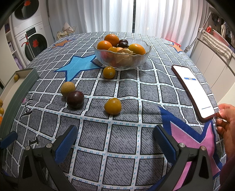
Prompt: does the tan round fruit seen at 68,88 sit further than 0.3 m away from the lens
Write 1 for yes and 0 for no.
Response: 0

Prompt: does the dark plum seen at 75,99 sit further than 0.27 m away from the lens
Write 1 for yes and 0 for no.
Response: 0

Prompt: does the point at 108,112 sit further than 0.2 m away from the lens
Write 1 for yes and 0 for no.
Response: 0

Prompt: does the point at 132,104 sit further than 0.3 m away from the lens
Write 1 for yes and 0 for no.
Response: 0

